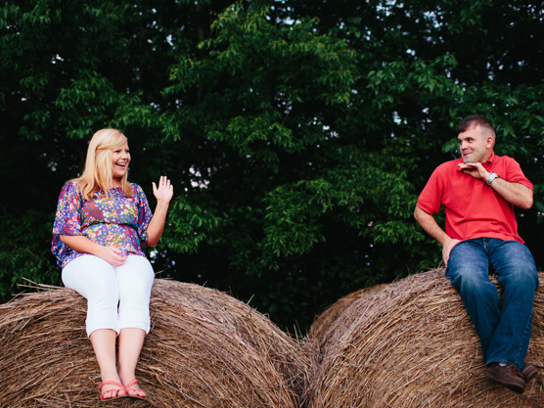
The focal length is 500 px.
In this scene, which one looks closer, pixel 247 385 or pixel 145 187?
pixel 247 385

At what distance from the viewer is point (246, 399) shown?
3.04 meters

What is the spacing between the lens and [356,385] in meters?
3.26

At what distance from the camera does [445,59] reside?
6693mm

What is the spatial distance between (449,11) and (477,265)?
525 cm

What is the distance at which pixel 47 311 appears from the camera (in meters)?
2.97

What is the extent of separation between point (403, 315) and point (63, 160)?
662cm

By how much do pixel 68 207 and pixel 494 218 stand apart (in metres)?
2.78

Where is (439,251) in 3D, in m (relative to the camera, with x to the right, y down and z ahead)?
(2.27, 0.65, 6.97)

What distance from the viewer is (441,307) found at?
10.8 feet

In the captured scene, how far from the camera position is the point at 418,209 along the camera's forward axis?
3.74 m

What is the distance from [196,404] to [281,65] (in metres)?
4.99

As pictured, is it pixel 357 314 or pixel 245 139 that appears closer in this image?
pixel 357 314

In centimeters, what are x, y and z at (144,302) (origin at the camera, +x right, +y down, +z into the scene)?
(-75, 58, 290)

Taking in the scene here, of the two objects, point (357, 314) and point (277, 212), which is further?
point (277, 212)

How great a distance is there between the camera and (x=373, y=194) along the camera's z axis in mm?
6581

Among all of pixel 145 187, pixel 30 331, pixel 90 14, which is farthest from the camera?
pixel 145 187

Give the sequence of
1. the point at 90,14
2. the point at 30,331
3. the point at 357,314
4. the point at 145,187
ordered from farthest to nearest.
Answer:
the point at 145,187, the point at 90,14, the point at 357,314, the point at 30,331

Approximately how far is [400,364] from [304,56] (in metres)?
4.52

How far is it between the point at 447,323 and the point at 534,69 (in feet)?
19.9

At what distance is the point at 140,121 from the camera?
6.32 m

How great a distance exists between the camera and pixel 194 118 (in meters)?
7.04

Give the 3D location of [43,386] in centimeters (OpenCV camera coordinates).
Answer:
(-134, 107, 288)
